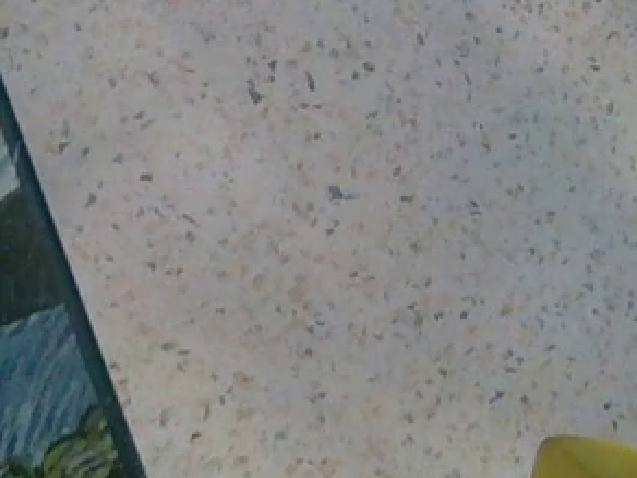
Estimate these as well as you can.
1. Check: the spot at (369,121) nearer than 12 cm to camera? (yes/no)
No
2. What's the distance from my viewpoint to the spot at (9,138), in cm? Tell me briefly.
I'd estimate 10.2 cm.
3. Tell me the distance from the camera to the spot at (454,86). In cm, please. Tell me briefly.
23.3 cm, roughly.
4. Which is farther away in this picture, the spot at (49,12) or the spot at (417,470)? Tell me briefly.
The more distant is the spot at (417,470).
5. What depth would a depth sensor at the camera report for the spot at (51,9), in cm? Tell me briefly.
The camera is 18.1 cm from the spot at (51,9).
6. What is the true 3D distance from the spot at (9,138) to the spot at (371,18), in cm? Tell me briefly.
Looks like 13.9 cm.
